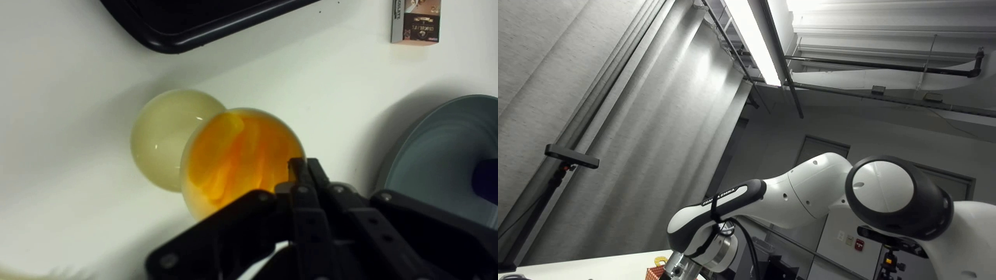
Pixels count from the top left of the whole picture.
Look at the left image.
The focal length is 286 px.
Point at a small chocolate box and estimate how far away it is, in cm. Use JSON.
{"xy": [422, 23], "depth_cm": 30.4}
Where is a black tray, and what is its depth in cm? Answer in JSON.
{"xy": [218, 25], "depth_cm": 22.4}
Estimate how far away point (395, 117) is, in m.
0.33
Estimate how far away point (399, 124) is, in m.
0.34
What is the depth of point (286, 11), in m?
0.24
